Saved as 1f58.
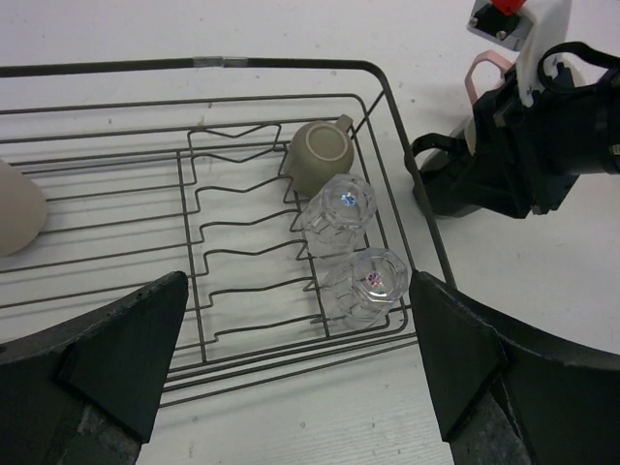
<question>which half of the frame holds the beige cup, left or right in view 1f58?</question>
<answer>left</answer>
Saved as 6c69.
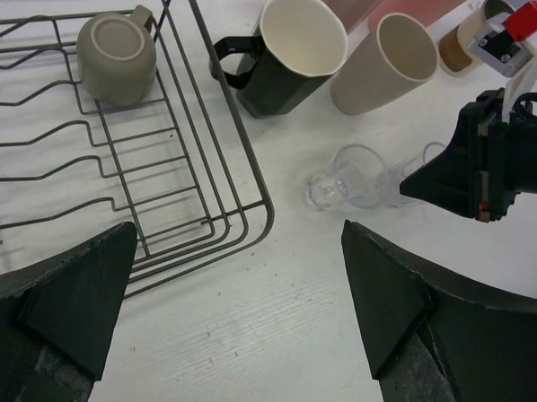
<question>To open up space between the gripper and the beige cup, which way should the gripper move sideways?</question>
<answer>left</answer>
